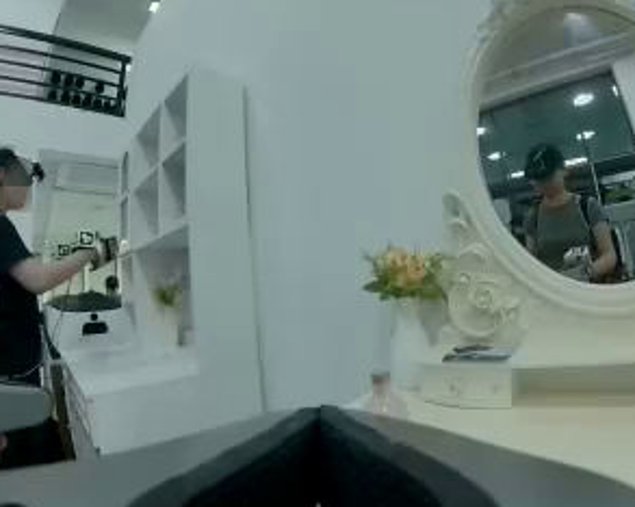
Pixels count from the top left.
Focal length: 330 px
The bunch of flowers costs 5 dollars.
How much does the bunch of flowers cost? 5 dollars.
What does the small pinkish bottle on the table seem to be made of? It seems to be made of clear glass or plastic.
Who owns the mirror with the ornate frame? Can't tell from the photo.
Which one is farther, camera-wise: the spot at (352, 44) or the spot at (191, 278)? The spot at (191, 278)
What's the length of the vector from the spot at (395, 109) to the small container near (380, 397)? Round it. Don't use digits. Sixty-eight centimetres
what depth is the small container near (380, 397) at
Round it. Don't use digits. Forty-six centimetres
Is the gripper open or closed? The dark jaws at the bottom edge look closed, as they meet in the middle.
Checking: how far is the spot at (395, 109) from my camera right now? Round it. Don't use digits. Seventy-nine centimetres
